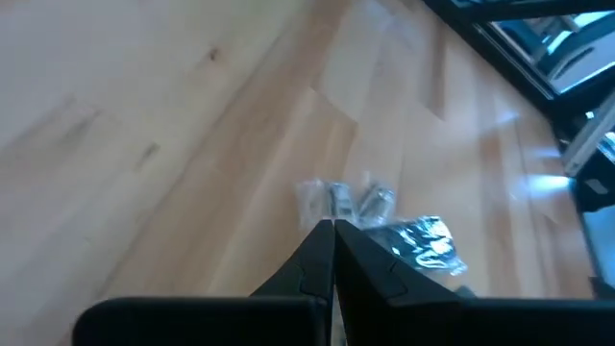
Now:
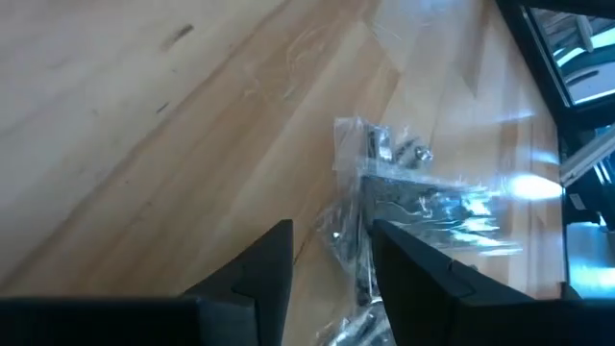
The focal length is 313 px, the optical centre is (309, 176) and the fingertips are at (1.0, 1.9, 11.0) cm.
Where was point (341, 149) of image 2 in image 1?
[304, 210]
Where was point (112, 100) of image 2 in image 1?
[99, 224]
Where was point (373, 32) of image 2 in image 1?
[323, 95]
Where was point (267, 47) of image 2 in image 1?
[224, 140]
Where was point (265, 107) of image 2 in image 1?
[230, 190]
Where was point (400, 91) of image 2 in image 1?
[359, 140]
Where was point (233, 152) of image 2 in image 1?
[206, 236]
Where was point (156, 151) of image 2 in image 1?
[139, 255]
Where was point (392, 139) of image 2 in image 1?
[354, 188]
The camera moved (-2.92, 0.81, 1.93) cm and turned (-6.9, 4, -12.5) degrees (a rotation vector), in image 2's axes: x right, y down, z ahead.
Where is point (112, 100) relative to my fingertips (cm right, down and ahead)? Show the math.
Same point in image 1: (99, 224)
Lens distortion: small
Without the rotation = (99, 224) rotated by (6.9, -4, 12.5) degrees = (65, 137)
Shift in x = 65 − 112 = -47 px
Pixels from centre = 65 − 309 = -244 px
Depth = (focal length × move right − pixels from centre × move ahead) / shift = (313 × (-2.92) − (-244) × 1.93) / (-47) = (-913.96 − (-470.92)) / (-47) = -443.04 / (-47) = 9.4 cm
Right of the camera = (x − centre x) × depth / focal length = (112 − 309) × 9.4 / 313 = -5.9 cm
Down from the camera = (y − centre y) × depth / focal length = (100 − 176) × 9.4 / 313 = -2.3 cm
From the fingertips = (right, down, depth) − fingertips = (-5.9, -2.3, 9.4) − (1.0, 1.9, 11.0) = (-6.9, -4.2, -1.6) cm
Between the fingers? no
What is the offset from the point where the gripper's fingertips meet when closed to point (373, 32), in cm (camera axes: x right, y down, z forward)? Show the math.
Same point in image 1: (323, 95)
Lens distortion: small
Without the rotation = (323, 95) rotated by (6.9, -4, 12.5) degrees = (323, 57)
Shift in x = 323 − 373 = -50 px
Pixels from centre = 323 − 309 = 14 px
Depth = (focal length × move right − pixels from centre × move ahead) / shift = (313 × (-2.92) − 14 × 1.93) / (-50) = (-913.96 − 27.02) / (-50) = -940.98 / (-50) = 18.8 cm
Right of the camera = (x − centre x) × depth / focal length = (373 − 309) × 18.8 / 313 = 3.8 cm
Down from the camera = (y − centre y) × depth / focal length = (32 − 176) × 18.8 / 313 = -8.6 cm
From the fingertips = (right, down, depth) − fingertips = (3.8, -8.6, 18.8) − (1.0, 1.9, 11.0) = (2.8, -10.5, 7.8) cm
Between the fingers? no
